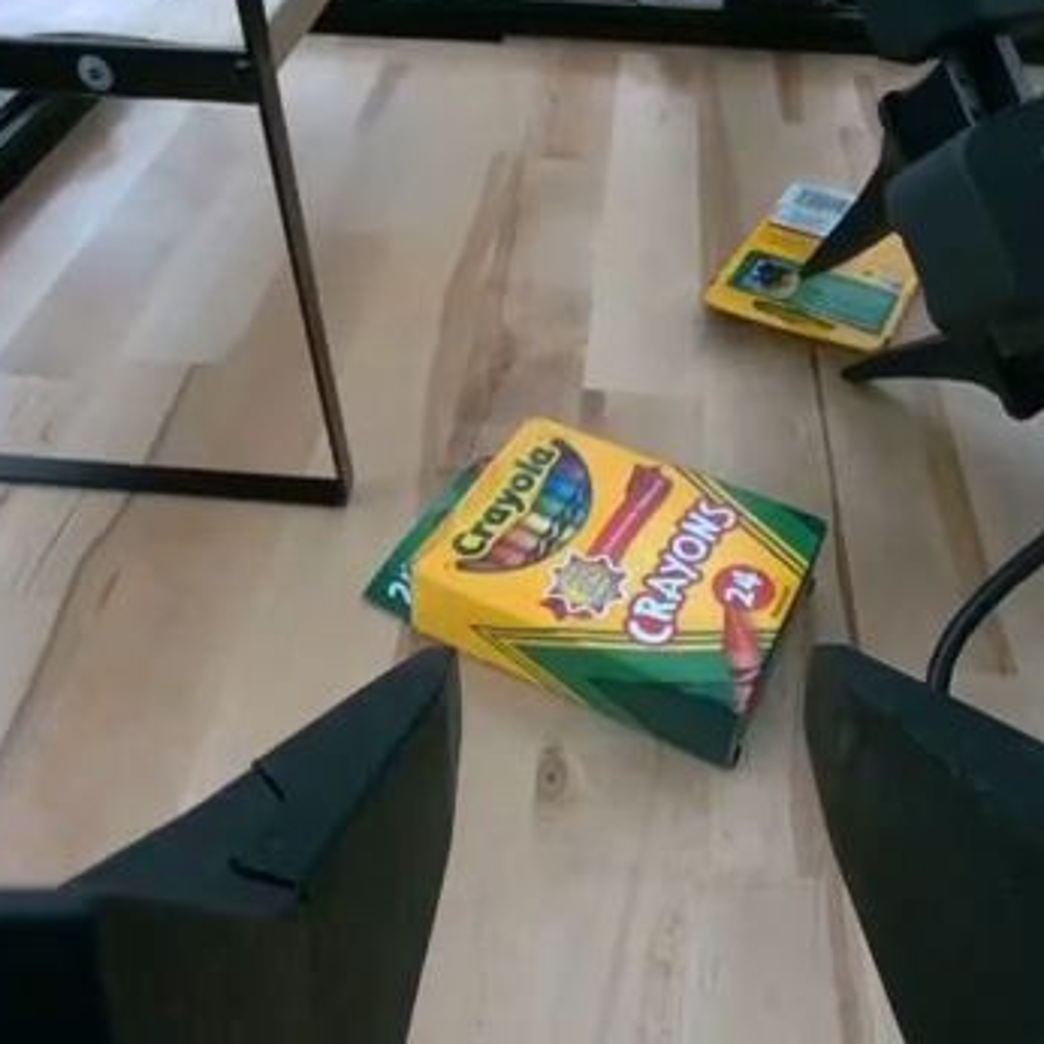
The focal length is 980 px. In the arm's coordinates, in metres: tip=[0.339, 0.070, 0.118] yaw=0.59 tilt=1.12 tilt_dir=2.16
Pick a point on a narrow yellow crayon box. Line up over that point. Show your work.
Narrow yellow crayon box: at (611, 571)
Going straight down, the gripper lands: below the picture
Error right in the picture ≈ 0.007 m
Error up in the picture ≈ 0.110 m
Picture right, in the arm's axes = (cos(yaw), sin(yaw)) = (cos(0.59), sin(0.59)) = (0.831, 0.556)
Picture up, in the arm's axes = (-sin(yaw), cos(yaw)) = (-0.556, 0.831)
Move = error right * picture right + error up * picture up = 0.007 * (0.831, 0.556) + 0.110 * (-0.556, 0.831) = (-0.055, 0.095) m
Goal = tip + move = (0.339, 0.070) + (-0.055, 0.095) = (0.284, 0.165) m
Distance to move = sqrt((-0.055)^2 + 0.095^2) = 0.110 m
Lined up already (within 0.02 m)? 0.110 >= 0.02, so no
